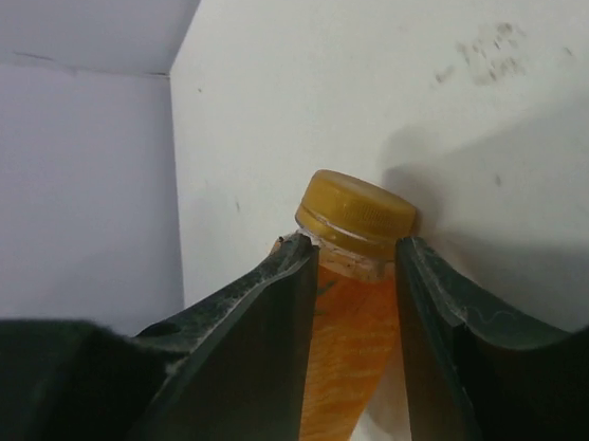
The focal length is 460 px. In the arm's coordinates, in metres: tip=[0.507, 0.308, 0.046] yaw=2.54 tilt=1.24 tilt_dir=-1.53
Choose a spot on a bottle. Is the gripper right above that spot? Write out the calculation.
Bottle: pixel (353, 218)
Spot straight below the gripper: (355, 242)
Gap right in the picture: about 0.002 m
Gap up in the picture: about 0.008 m
Picture right, in the arm's axes = (cos(yaw), sin(yaw)) = (cos(2.54), sin(2.54)) = (-0.824, 0.566)
Picture up, in the arm's axes = (-sin(yaw), cos(yaw)) = (-0.566, -0.824)
Move = gap right * picture right + gap up * picture up = 0.002 * (-0.824, 0.566) + 0.008 * (-0.566, -0.824) = (-0.006, -0.005) m
New position = tip + move = (0.507, 0.308) + (-0.006, -0.005) = (0.501, 0.303) m
Distance to move = sqrt((-0.006)^2 + (-0.005)^2) = 0.008 m
Lined up (within 0.02 m)? 0.008 < 0.02, so yes
